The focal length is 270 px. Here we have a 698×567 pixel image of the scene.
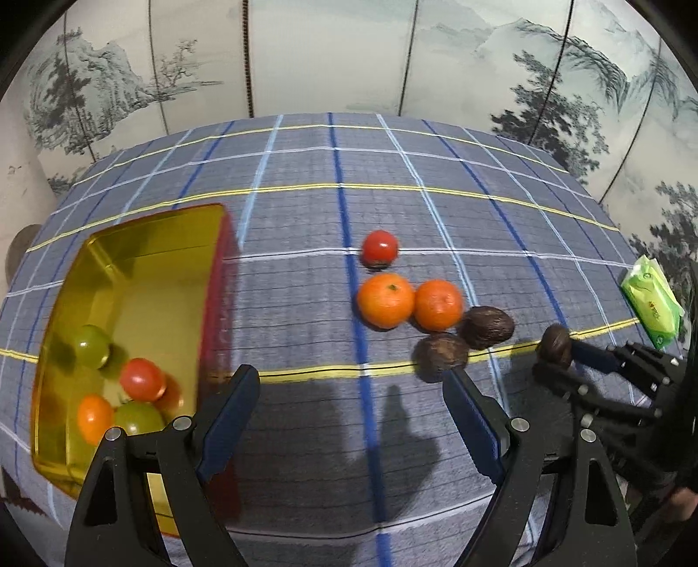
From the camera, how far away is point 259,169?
1.031ft

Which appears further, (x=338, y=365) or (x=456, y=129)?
(x=456, y=129)

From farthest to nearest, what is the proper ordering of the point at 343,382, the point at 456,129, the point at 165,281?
the point at 456,129, the point at 165,281, the point at 343,382

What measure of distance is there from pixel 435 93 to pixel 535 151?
0.373 metres

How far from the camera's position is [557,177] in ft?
1.453

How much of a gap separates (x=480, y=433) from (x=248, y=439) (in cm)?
13.6

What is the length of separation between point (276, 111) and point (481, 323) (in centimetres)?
87.9

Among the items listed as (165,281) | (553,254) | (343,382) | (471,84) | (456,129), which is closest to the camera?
(343,382)

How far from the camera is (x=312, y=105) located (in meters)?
0.703

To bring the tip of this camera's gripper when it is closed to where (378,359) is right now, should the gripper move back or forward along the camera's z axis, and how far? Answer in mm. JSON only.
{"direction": "forward", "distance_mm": 51}

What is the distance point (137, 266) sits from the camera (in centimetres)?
20.9

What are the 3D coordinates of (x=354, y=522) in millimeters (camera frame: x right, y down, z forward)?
(3, 135, 117)

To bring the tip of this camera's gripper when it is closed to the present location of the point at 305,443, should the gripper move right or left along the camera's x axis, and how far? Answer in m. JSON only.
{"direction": "left", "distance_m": 0.027}

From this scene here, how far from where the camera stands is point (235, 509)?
11.2cm

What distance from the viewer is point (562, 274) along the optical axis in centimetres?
25.0

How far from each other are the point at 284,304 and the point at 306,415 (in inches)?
3.36

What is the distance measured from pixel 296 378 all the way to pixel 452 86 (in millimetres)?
934

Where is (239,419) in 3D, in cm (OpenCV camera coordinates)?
(-4.1, 4.6, 8.6)

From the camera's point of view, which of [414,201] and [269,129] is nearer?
[414,201]

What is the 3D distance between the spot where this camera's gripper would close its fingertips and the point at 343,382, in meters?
0.046

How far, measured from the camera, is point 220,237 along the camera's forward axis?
172 millimetres

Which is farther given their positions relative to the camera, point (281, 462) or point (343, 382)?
point (343, 382)

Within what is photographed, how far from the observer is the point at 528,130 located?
0.658 metres

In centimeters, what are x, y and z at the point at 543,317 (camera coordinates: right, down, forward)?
(18.9, 2.1, 21.2)

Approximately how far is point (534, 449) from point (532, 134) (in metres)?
1.058

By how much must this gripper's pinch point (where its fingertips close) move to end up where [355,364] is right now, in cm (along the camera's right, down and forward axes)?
(0.4, 1.2, 4.7)

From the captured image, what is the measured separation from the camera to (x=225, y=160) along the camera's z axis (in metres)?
0.332
